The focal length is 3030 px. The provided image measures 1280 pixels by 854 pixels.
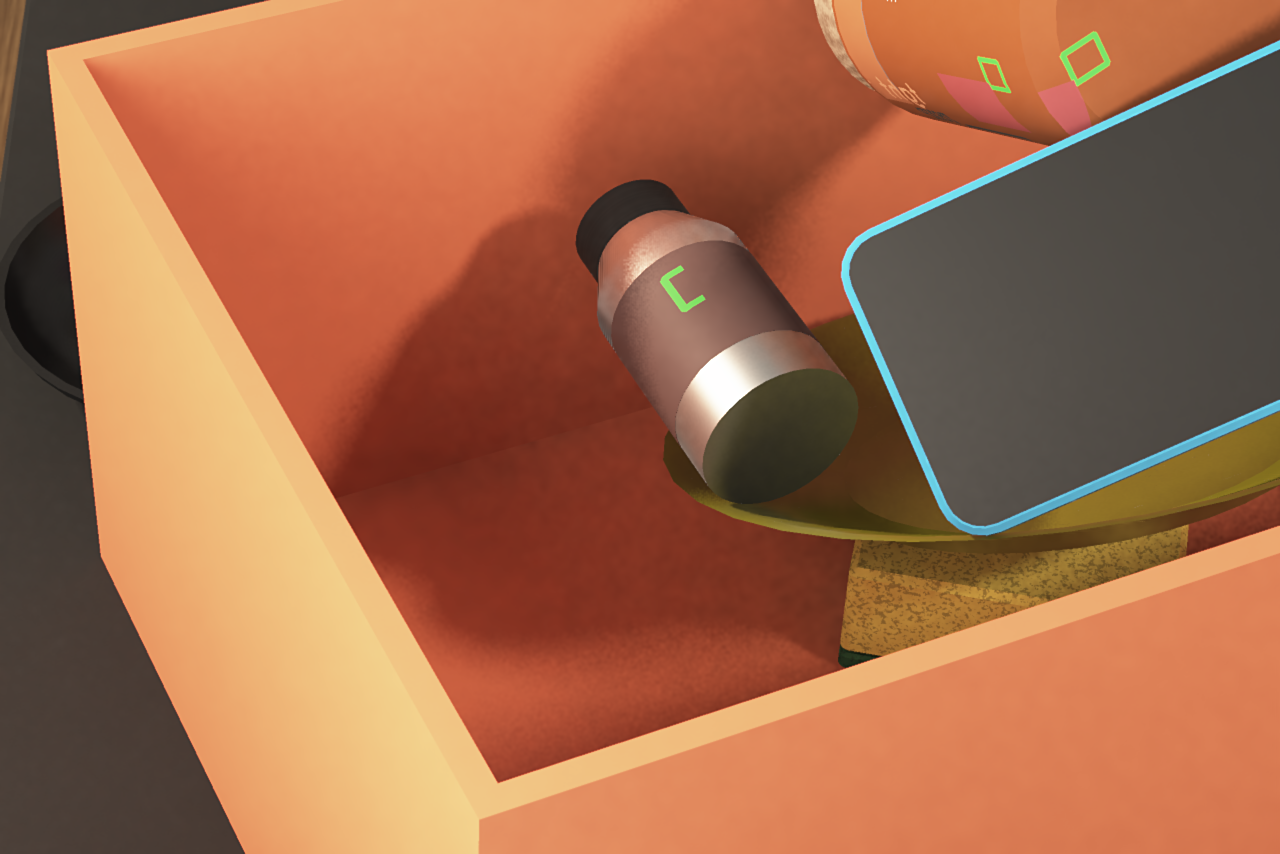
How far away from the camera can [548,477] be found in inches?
34.07

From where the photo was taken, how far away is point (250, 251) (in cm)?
78.3

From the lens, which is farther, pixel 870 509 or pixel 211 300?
pixel 870 509

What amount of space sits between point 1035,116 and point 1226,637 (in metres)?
0.140

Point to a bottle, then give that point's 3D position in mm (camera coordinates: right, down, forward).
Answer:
[714,345], at (18, -20, 732)

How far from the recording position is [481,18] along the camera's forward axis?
2.519ft

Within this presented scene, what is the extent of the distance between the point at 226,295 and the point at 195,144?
0.051m

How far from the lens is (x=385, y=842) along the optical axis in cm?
62.4

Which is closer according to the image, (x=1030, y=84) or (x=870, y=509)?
(x=1030, y=84)

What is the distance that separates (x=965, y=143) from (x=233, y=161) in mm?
228

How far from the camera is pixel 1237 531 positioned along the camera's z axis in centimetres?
86.1

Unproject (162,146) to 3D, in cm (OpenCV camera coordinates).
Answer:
(-11.8, -6.9, 74.9)

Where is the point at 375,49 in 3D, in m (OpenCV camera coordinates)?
(-0.066, -0.095, 0.759)

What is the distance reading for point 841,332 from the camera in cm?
86.1

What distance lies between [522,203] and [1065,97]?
181mm

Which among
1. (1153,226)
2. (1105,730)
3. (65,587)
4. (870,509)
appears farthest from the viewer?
(65,587)

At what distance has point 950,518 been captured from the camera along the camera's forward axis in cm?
68.5

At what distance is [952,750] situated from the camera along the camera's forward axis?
608 millimetres
